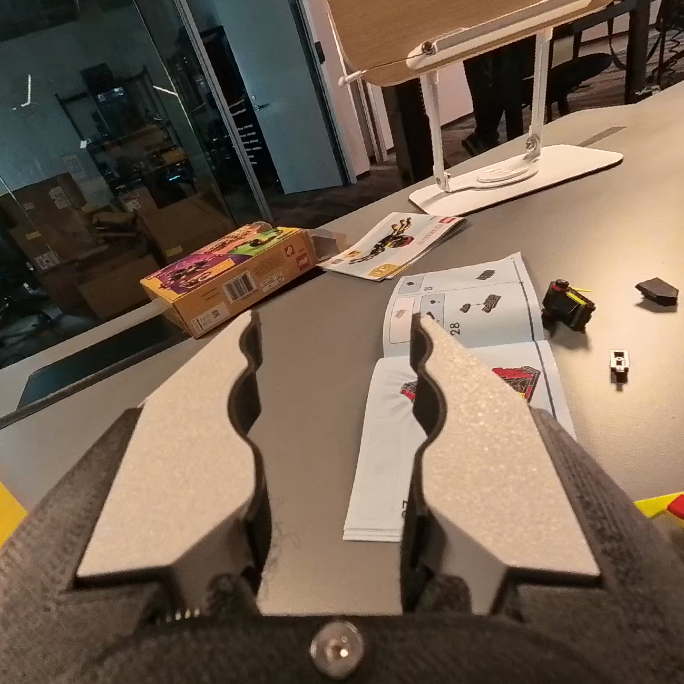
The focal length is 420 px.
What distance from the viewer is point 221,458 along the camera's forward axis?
3.12 inches

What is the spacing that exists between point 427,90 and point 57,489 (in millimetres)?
554

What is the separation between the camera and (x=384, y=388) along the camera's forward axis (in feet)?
0.83

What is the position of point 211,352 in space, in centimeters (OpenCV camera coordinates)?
(-3.4, 0.3, 11.1)

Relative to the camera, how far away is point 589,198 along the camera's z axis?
1.419 ft

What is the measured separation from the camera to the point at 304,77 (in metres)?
4.00

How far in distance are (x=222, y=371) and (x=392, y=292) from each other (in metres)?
0.30

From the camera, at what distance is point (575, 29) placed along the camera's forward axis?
2.12 m

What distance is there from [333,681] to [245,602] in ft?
0.05

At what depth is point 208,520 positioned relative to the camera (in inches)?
2.65

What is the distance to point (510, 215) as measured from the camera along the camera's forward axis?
0.45 m

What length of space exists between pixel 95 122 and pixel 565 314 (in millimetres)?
5445

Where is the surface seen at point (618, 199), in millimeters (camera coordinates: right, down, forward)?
(261, -132, 407)

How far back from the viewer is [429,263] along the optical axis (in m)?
0.41

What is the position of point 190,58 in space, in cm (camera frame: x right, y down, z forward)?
(-138.4, -257.3, 399.6)

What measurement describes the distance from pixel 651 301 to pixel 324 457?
224 mm

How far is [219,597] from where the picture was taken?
0.185ft
